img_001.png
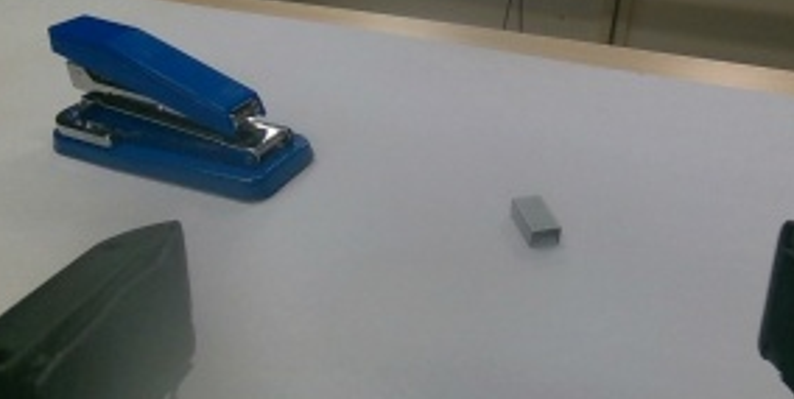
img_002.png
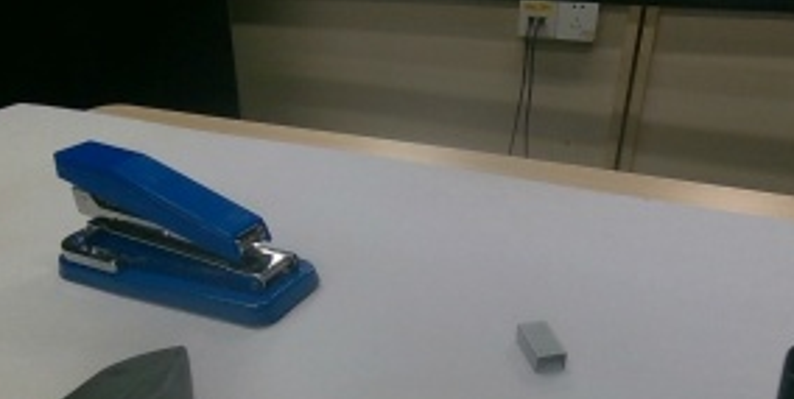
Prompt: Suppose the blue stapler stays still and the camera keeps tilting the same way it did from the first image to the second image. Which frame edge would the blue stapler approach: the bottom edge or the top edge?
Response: The bottom edge.

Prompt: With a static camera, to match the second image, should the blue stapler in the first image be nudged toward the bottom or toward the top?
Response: Toward the bottom.

